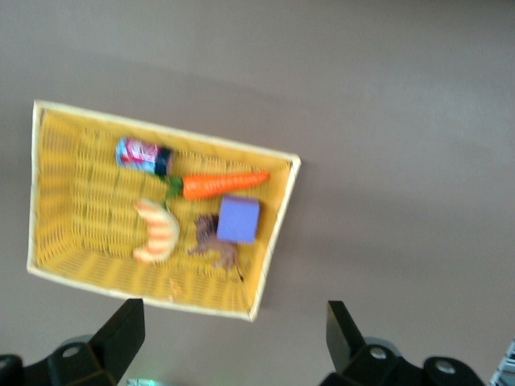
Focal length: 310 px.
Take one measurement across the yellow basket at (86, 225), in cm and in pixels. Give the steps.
Real size ≈ 38.4 cm
Edge pixels: (31, 188), (275, 241)
Size in the image = sqrt((275 - 31)^2 + (241 - 188)^2) = 250 px
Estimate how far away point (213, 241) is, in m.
0.531
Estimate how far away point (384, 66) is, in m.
0.497
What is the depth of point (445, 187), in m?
0.544
